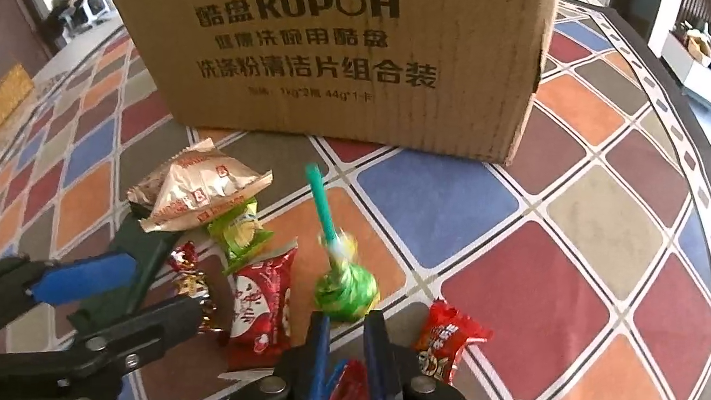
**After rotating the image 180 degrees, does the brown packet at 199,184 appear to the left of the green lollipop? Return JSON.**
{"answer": "no"}

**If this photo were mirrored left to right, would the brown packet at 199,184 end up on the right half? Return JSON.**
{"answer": "yes"}

